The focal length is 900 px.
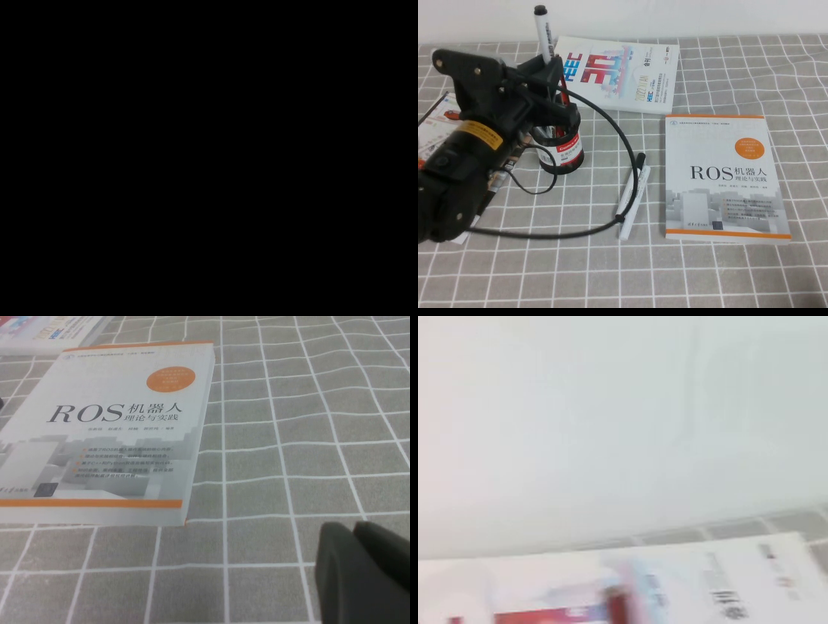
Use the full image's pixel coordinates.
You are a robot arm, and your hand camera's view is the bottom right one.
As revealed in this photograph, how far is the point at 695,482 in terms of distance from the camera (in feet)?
1.953

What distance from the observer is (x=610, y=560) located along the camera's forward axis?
0.578m

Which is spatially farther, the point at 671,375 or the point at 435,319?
the point at 671,375

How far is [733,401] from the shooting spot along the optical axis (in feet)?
1.891

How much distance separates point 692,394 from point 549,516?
11.8cm

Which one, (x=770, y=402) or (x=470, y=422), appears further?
(x=770, y=402)

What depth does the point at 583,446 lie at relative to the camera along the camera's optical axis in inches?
21.87

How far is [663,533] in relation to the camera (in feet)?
1.990

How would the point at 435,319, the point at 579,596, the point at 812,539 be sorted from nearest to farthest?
the point at 435,319 → the point at 579,596 → the point at 812,539

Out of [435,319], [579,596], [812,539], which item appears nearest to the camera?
[435,319]

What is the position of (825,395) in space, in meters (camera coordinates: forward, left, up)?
(0.598, -0.136, 0.050)

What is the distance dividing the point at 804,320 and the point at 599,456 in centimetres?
15.6

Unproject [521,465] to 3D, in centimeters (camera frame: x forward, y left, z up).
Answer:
(54.8, 6.1, 0.3)

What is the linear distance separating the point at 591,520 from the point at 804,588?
0.141 metres

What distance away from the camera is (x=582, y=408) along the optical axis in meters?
0.543

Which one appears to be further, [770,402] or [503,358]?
[770,402]

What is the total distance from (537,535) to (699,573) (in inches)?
4.13

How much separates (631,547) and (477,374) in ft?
0.520

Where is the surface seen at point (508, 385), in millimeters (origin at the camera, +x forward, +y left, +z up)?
(520, 67, 49)

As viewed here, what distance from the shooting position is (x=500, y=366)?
0.513m

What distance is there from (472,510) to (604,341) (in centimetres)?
13.0

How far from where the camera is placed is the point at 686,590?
554mm

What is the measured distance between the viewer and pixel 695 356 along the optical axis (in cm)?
55.1
